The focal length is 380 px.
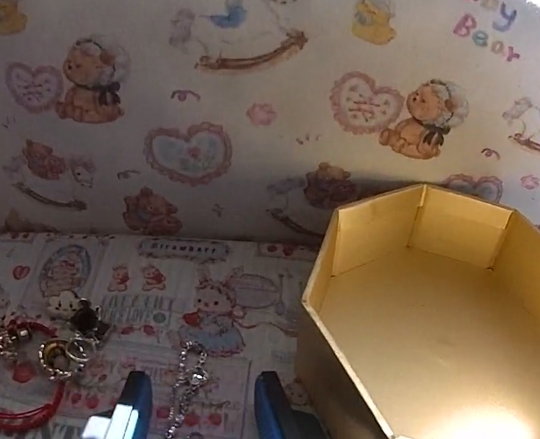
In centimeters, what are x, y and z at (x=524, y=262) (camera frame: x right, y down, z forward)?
(11.8, 1.3, 14.3)

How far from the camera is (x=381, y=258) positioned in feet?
0.563

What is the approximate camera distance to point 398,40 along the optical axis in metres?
0.117

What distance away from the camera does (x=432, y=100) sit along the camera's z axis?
0.133 metres

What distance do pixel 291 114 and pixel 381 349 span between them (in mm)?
96

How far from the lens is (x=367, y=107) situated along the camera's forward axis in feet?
0.451

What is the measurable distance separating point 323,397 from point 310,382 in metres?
0.010

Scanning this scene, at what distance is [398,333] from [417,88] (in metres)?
0.096

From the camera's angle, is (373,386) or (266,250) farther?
(266,250)

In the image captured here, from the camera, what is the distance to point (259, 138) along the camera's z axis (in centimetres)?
14.7

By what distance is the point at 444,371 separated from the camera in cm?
12.8

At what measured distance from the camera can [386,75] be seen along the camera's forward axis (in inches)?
5.04

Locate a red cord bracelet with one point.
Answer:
(10, 380)

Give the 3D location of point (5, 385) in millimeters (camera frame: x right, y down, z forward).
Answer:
(-107, 65, 113)

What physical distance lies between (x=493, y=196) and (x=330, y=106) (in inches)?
3.64

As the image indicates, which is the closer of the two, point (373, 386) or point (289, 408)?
point (289, 408)

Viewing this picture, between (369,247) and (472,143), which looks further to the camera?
(369,247)

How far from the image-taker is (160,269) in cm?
16.3
